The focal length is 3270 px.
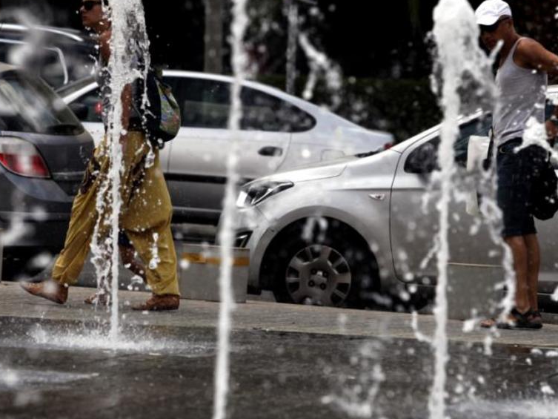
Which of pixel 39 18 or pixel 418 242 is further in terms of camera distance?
pixel 39 18

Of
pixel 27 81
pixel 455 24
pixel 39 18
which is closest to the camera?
pixel 455 24

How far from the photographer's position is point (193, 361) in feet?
48.2

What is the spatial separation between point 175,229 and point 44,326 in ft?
41.4

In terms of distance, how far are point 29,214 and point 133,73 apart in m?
4.05

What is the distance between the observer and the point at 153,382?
13424 millimetres

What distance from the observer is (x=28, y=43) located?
36.0 m

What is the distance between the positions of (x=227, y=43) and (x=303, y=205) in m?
28.2

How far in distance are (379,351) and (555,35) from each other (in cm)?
2468

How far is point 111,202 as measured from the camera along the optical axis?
17.9m

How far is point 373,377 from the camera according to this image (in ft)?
46.9

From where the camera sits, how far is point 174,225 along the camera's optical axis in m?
28.8

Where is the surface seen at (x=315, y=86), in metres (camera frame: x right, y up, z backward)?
(0.45, 1.54, -40.95)

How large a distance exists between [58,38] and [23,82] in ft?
46.1

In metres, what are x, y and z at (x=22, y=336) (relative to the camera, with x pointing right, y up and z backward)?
(-1.26, -0.62, -16.14)

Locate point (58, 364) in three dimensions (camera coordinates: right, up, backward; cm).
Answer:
(-96, -68, -1431)

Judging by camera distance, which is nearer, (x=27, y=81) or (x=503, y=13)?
(x=503, y=13)

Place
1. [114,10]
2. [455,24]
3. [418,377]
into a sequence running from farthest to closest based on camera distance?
[114,10] → [418,377] → [455,24]

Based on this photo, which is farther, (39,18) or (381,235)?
(39,18)

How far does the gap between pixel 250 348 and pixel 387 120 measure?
23706 millimetres

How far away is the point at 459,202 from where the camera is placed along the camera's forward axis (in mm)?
19625

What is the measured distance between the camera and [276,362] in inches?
586

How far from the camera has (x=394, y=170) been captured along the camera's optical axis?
2032cm
